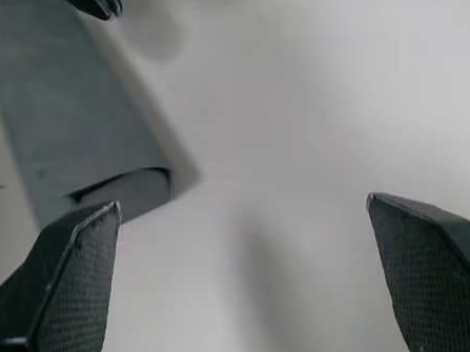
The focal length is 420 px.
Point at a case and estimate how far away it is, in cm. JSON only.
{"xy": [66, 118], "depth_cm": 18.7}
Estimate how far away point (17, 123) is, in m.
0.19
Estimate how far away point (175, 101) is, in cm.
23.3
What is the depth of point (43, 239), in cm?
7.2
